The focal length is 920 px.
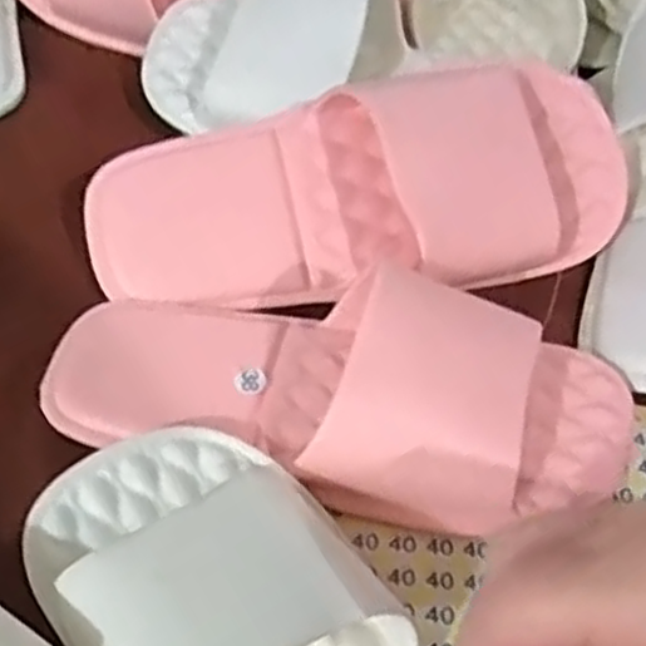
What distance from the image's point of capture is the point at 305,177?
1.378 ft

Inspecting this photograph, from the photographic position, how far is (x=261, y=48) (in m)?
0.469

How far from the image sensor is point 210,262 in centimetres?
41.7

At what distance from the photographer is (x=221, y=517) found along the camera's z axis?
299mm

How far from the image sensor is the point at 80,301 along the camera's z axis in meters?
0.414

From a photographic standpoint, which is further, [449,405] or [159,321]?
[159,321]

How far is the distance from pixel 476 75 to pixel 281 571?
23.8 cm

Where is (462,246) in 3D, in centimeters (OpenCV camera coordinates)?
(5.6, -3.0, 37.9)

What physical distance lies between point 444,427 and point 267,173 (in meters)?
0.157

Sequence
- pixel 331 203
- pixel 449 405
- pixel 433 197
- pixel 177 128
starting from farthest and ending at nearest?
1. pixel 177 128
2. pixel 331 203
3. pixel 433 197
4. pixel 449 405

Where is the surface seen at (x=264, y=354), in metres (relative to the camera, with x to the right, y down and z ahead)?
(-0.025, 0.013, 0.383)

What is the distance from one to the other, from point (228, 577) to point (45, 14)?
15.51 inches

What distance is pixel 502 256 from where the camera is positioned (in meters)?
0.389

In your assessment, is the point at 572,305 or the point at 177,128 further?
the point at 177,128

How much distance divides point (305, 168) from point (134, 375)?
0.122 meters

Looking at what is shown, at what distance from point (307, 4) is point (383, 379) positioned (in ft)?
0.724

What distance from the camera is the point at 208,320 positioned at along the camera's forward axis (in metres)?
0.397

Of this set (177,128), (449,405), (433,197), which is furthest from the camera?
(177,128)

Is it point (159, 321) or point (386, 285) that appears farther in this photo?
point (159, 321)

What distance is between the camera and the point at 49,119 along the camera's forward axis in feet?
1.613

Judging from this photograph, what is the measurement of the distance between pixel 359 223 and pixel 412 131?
5.0cm

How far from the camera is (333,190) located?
1.377 ft

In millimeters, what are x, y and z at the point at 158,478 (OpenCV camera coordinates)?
(-61, 57, 333)
